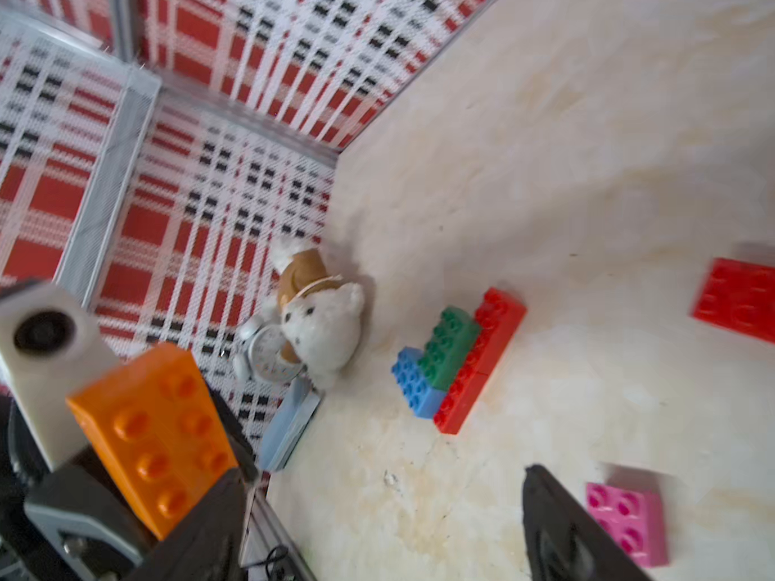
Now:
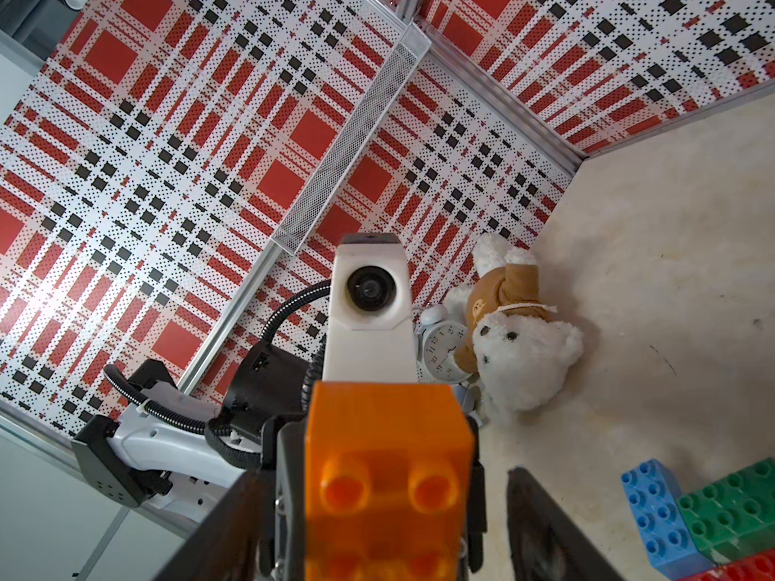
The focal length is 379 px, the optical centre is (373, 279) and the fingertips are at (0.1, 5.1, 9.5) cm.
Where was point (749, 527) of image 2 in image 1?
[447, 354]
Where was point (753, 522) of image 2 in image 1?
[448, 349]
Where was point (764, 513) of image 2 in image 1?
[449, 340]
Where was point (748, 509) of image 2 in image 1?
[443, 343]
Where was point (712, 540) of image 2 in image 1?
[435, 376]
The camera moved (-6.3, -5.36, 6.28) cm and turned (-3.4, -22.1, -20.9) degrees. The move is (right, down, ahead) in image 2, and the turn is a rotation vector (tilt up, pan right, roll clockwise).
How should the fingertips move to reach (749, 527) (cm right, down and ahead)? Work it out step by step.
In image 1: (447, 354)
Lens distortion: small
Corrected for the turn = (447, 354) rotated by (3.4, 22.1, 20.9) degrees = (580, 394)
Parallax in x = 580 − 749 = -169 px
Pixels from centre = 580 − 373 = 207 px
Depth = (focal length × move right − pixels from centre × move ahead) / parallax = (379 × (-6.3) − 207 × 6.28) / (-169) = (-2387.7 − 1299.96) / (-169) = -3687.66 / (-169) = 21.8 cm
Right of the camera ≈ 21.7 cm
Down from the camera ≈ 13.4 cm
From the fingertips = (right, down, depth) − fingertips = (21.7, 13.4, 21.8) − (0.1, 5.1, 9.5) = (21.6, 8.3, 12.3) cm
Between the fingers? no
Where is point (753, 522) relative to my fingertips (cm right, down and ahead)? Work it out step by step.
In image 1: (448, 349)
Lens distortion: small
Corrected for the turn = (448, 349) rotated by (3.4, 22.1, 20.9) degrees = (583, 389)
Parallax in x = 583 − 753 = -170 px
Pixels from centre = 583 − 373 = 210 px
Depth = (focal length × move right − pixels from centre × move ahead) / parallax = (379 × (-6.3) − 210 × 6.28) / (-170) = (-2387.7 − 1318.8) / (-170) = -3706.5 / (-170) = 21.8 cm
Right of the camera ≈ 21.9 cm
Down from the camera ≈ 13.1 cm
From the fingertips = (right, down, depth) − fingertips = (21.9, 13.1, 21.8) − (0.1, 5.1, 9.5) = (21.8, 8.0, 12.3) cm
Between the fingers? no
